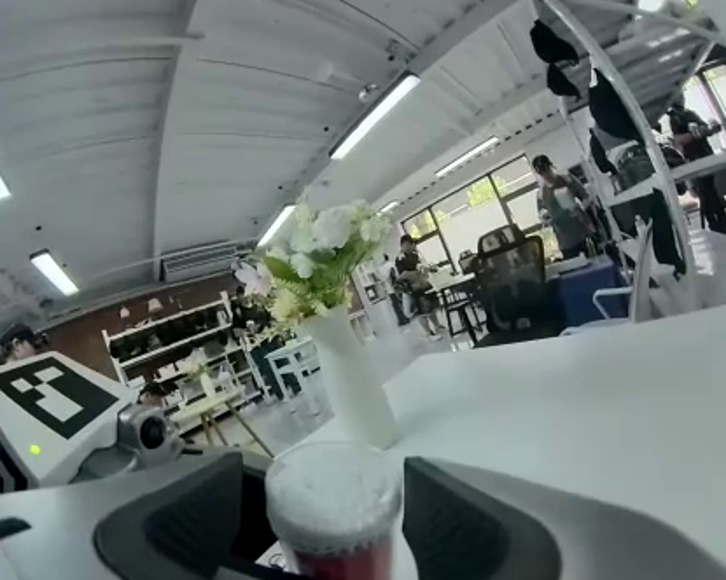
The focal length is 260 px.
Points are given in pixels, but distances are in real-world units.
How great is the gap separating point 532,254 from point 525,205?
158.05 inches

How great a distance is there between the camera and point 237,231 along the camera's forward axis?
164.62 inches

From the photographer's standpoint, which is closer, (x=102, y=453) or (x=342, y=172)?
(x=102, y=453)

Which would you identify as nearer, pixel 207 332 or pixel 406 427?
pixel 406 427

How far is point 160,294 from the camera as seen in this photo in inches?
141.45

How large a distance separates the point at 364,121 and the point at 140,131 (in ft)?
6.309

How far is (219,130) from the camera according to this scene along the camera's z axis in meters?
2.058

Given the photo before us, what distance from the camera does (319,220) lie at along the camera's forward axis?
0.284 m

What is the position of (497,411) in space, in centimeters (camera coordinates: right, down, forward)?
(21.2, 17.9, 36.5)

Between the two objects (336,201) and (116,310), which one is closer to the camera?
(116,310)

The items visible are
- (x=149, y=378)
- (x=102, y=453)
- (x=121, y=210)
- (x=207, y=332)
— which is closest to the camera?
(x=102, y=453)

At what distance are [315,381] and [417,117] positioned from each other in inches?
147.97

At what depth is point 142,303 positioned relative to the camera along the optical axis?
334.4 cm

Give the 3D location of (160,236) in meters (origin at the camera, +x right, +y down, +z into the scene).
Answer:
(-2.545, -0.774, 2.803)

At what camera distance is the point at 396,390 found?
59.5 cm

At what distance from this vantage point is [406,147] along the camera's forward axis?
12.864 ft

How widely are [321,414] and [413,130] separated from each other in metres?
3.849

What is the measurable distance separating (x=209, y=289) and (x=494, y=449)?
4732 millimetres

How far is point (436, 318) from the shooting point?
4.178 metres

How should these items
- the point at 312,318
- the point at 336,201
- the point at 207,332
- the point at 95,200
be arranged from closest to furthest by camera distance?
the point at 312,318 → the point at 95,200 → the point at 207,332 → the point at 336,201

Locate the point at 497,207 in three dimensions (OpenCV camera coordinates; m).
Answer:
(2.516, -1.581, 4.786)

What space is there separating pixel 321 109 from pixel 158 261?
3.070 metres

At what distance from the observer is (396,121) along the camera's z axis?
3162mm
